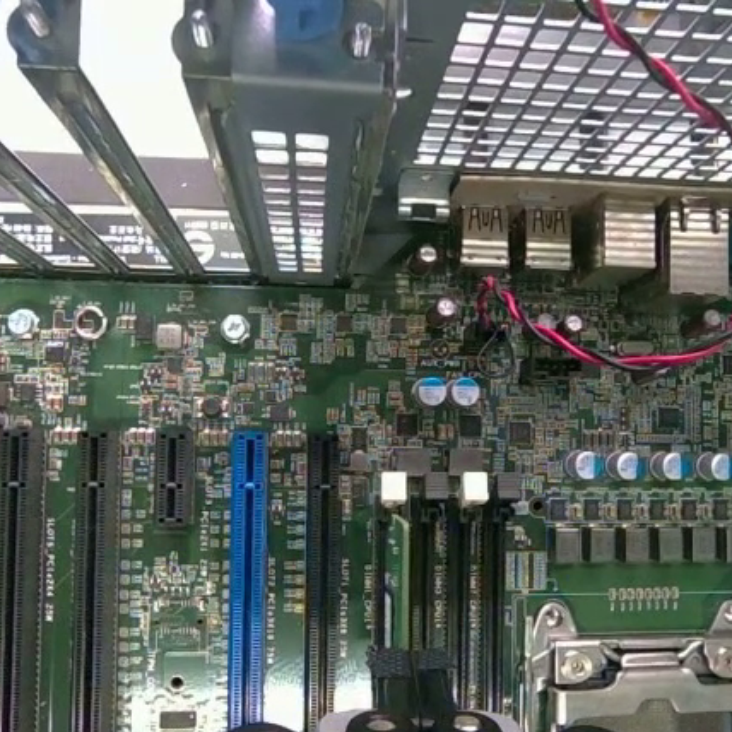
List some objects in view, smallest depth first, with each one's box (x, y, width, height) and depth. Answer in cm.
- blue expansion slot: [227, 431, 40, 298]; 18.5 cm
- black expansion slot: [156, 428, 39, 99]; 18.7 cm
- silver cylindrical capacitor: [412, 376, 34, 33]; 18.9 cm
- silver cylindrical capacitor: [605, 450, 35, 31]; 19.5 cm
- silver cylindrical capacitor: [648, 452, 36, 30]; 19.6 cm
- silver cylindrical capacitor: [564, 450, 36, 31]; 19.6 cm
- silver cylindrical capacitor: [696, 452, 36, 30]; 19.8 cm

